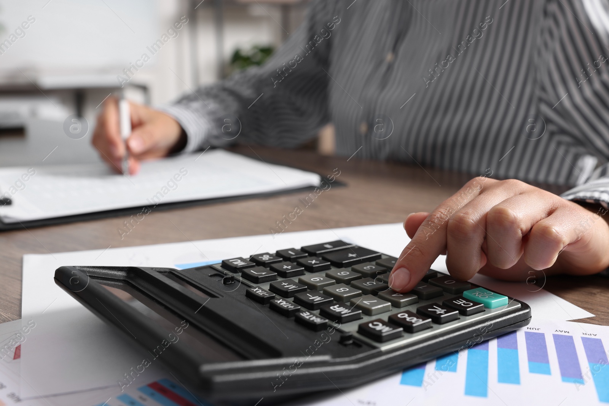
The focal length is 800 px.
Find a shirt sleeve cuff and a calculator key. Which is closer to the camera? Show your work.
Shirt sleeve cuff: at (189, 124), depth ≈ 80.7 cm
Calculator key: at (351, 256), depth ≈ 40.0 cm
Compare the depths: 40.0 < 80.7
Closer to the camera: calculator key
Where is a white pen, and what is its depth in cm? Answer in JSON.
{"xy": [125, 129], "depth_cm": 72.9}
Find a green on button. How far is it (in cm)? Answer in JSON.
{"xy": [486, 298], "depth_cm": 35.0}
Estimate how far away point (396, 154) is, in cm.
82.3
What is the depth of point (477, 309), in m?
0.34
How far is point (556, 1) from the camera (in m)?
0.68
